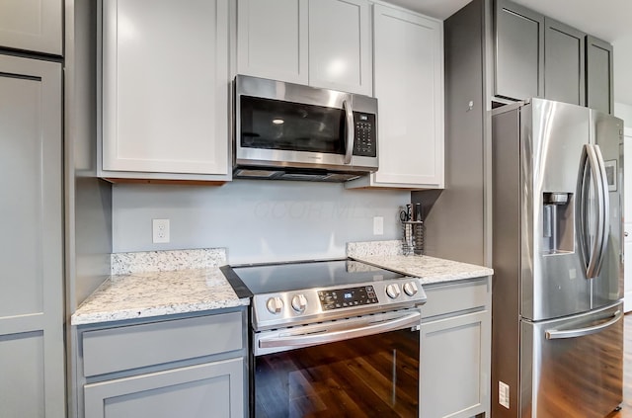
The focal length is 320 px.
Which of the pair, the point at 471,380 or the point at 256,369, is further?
the point at 471,380

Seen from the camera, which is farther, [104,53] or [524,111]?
[524,111]

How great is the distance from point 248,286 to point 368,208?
109 cm

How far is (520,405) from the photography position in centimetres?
157

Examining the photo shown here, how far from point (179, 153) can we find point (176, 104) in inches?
8.3

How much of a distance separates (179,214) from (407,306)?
1.22 meters

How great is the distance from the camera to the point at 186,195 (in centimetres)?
168

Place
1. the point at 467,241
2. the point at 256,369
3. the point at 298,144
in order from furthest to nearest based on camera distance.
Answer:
the point at 467,241, the point at 298,144, the point at 256,369

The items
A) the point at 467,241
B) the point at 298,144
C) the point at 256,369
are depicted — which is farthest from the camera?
the point at 467,241

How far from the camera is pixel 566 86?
2.02 metres

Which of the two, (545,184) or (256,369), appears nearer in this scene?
(256,369)

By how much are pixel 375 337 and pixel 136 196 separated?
1.33 metres

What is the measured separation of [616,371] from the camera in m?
1.82

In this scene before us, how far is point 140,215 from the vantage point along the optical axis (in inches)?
62.8

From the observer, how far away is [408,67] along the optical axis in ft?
6.04

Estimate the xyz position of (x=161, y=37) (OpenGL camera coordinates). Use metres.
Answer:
(-0.65, 0.73, -1.34)

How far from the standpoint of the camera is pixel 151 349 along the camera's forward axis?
1.03m

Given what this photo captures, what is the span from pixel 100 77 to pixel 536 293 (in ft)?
7.12

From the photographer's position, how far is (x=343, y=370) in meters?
1.26

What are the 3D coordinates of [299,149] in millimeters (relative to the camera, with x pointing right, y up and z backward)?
(-77, 281, -1496)

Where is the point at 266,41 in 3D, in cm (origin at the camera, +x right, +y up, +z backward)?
(-24, 80, -151)

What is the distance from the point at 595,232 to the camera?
5.51ft

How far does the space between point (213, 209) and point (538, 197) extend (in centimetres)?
166
